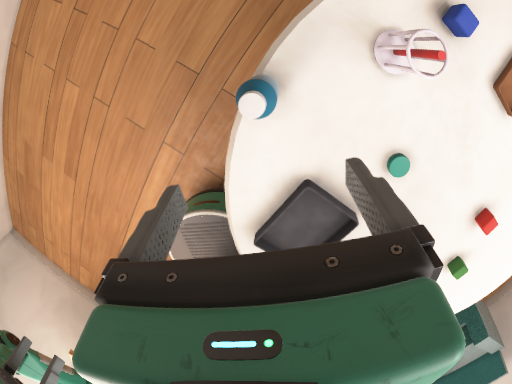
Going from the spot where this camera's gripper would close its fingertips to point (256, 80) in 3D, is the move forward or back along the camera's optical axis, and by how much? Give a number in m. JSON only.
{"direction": "forward", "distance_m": 0.135}

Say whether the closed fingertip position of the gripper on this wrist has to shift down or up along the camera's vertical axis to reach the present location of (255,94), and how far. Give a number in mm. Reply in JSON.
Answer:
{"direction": "up", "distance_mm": 106}

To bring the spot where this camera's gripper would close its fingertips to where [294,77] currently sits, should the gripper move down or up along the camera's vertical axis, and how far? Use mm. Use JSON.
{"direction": "up", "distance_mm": 179}

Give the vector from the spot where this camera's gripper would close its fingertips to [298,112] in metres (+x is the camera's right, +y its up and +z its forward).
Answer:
(0.067, 0.128, 0.239)

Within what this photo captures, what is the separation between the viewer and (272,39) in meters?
0.94

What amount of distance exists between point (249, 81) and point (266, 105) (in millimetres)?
39

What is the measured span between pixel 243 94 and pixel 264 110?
1.55 inches

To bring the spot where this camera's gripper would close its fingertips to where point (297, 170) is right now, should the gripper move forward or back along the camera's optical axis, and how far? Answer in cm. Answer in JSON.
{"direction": "forward", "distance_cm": 29.5}

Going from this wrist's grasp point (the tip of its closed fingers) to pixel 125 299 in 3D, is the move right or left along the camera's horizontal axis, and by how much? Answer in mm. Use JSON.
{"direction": "left", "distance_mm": 46}

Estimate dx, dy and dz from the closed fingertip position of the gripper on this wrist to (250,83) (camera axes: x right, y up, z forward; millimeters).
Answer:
(-11, 133, 134)

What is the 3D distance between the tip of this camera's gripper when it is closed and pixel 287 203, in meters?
0.31

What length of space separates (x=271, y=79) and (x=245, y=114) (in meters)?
0.10

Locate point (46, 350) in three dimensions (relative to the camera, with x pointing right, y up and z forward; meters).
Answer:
(-2.080, -1.574, 1.512)

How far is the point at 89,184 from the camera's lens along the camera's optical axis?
1.48 m

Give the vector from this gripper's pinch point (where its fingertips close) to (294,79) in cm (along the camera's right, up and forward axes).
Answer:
(5.8, 17.7, 21.1)

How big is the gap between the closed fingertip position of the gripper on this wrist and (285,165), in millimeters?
300

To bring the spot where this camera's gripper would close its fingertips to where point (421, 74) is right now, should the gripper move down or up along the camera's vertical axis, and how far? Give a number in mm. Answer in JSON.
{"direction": "up", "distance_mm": 138}

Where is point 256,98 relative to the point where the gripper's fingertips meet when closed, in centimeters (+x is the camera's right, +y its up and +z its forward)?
(-0.4, 10.2, 10.9)

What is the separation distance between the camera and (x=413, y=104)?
362 mm

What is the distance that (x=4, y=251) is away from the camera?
1802 mm
